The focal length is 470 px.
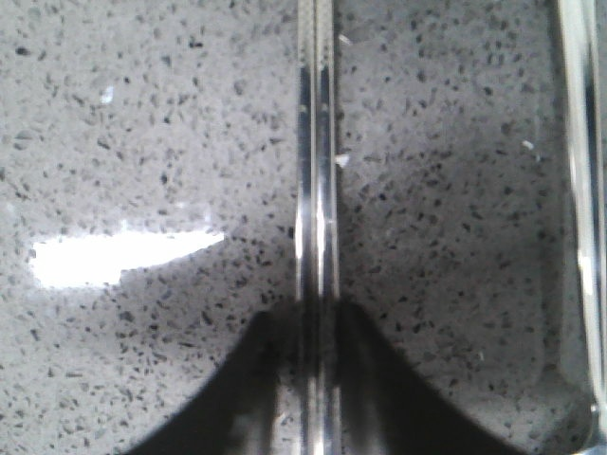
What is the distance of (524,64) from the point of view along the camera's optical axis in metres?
0.111

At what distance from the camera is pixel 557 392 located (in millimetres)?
126

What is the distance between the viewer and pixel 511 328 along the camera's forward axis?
0.404 ft

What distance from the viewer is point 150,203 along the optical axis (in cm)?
11.7

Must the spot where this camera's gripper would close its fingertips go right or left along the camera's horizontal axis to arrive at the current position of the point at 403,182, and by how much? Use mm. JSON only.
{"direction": "right", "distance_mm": 23}

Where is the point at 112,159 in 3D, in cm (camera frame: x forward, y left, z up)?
(11.5, 4.6, 1.4)

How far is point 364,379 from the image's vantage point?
3.21 inches

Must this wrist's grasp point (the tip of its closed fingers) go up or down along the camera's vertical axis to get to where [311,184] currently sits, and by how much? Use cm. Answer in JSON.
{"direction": "up", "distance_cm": 4.0}

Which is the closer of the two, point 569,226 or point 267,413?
point 267,413

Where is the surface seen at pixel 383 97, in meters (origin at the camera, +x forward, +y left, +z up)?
(0.112, -0.020, 0.029)

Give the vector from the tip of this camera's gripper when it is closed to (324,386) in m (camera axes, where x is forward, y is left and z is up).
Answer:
(0.009, -0.004, -0.014)

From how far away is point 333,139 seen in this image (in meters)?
0.114

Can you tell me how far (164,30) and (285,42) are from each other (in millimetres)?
28

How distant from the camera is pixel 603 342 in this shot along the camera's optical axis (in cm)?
12.3

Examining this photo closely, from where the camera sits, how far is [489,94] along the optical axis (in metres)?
0.112

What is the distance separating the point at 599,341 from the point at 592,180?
43 millimetres

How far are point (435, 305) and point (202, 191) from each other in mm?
67

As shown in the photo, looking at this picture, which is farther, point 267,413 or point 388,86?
point 388,86

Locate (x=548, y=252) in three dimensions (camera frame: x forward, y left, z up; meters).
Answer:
(0.119, -0.063, -0.009)

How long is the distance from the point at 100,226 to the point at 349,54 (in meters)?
0.074

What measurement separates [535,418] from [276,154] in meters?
0.100

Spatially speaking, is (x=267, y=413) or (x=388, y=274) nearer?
(x=267, y=413)

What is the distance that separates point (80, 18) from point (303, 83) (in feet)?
0.176

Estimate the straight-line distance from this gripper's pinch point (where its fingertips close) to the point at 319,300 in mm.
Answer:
12

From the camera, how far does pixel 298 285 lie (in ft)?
0.398
